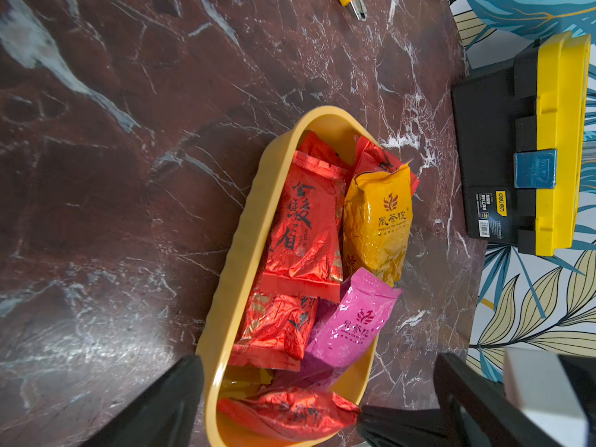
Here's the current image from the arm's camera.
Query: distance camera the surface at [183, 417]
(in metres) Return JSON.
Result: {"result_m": 0.086}
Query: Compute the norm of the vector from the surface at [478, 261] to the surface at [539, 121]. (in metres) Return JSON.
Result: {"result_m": 0.387}
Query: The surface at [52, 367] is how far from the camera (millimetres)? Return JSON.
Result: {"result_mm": 157}
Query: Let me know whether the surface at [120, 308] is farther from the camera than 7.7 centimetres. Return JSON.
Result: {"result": true}
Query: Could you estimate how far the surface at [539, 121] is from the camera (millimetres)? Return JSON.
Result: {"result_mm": 378}
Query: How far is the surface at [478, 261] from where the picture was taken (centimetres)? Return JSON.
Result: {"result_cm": 65.1}
